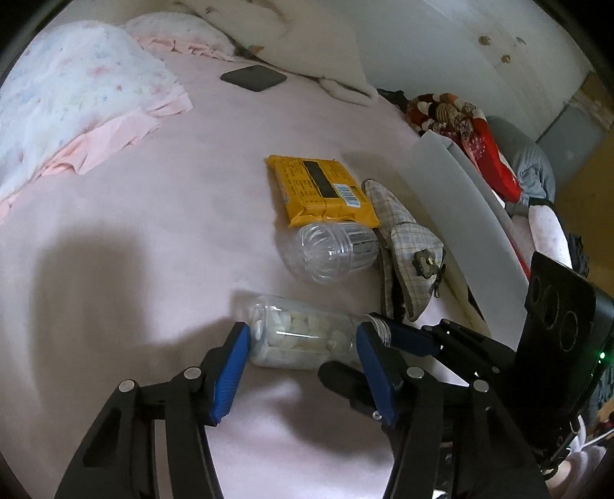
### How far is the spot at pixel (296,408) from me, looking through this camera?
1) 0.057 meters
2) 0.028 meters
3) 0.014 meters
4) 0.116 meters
4

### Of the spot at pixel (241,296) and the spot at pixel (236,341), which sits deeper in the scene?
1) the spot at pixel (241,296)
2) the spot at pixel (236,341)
1

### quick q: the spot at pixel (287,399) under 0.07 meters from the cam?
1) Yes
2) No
2

